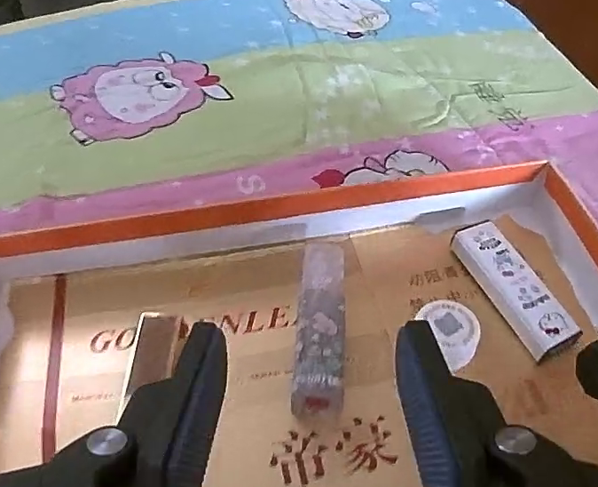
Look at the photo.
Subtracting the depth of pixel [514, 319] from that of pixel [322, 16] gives 211 mm.
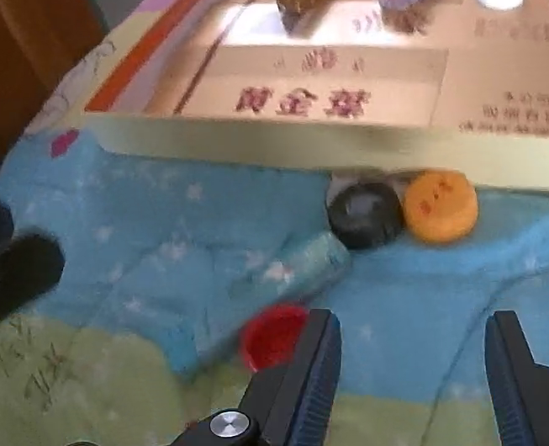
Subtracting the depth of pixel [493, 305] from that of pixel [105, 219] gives 94 mm.
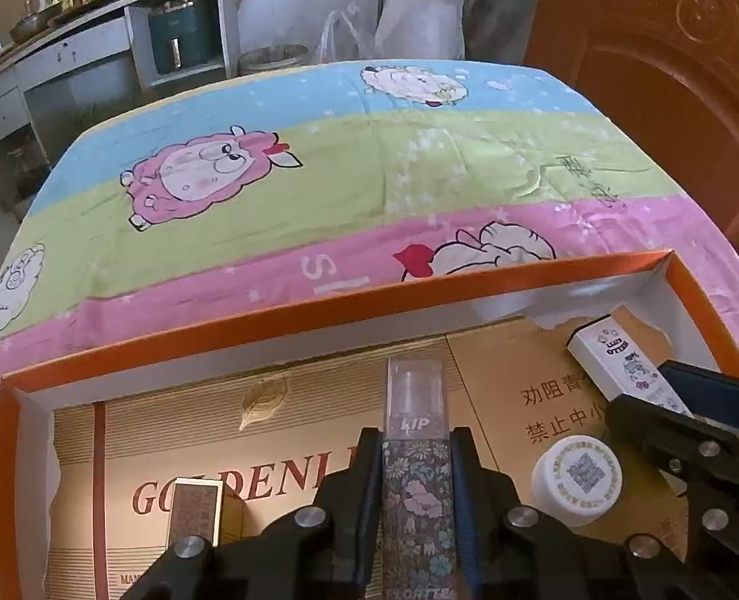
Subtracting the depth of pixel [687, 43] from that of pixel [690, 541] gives -293 mm.
